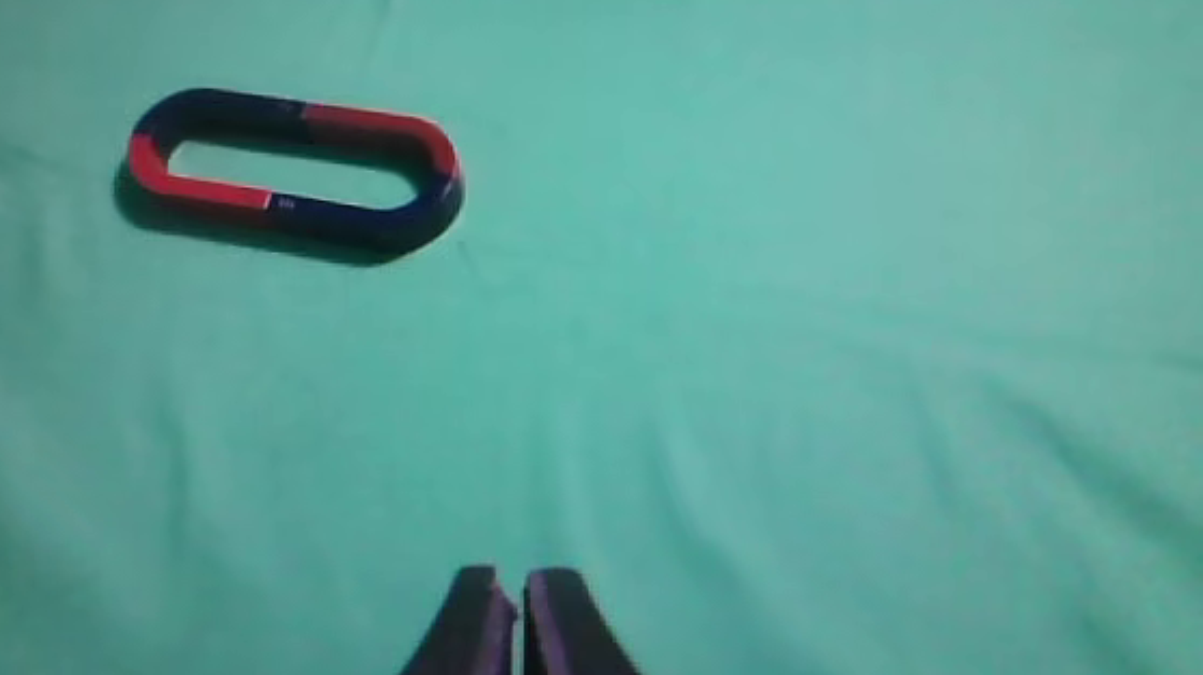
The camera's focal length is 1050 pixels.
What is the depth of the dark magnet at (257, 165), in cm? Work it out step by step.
Physical span: about 15.4 cm
Edge pixels: (128, 148), (461, 192)
Span in the image = sqrt((461 - 128)^2 + (192 - 148)^2) = 336 px
Distance from the camera = focal length * physical span / span in the image = 1050 * 15.4 / 336 = 48.1 cm
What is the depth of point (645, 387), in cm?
43.9
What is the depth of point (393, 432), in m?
0.436
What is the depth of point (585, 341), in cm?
44.9
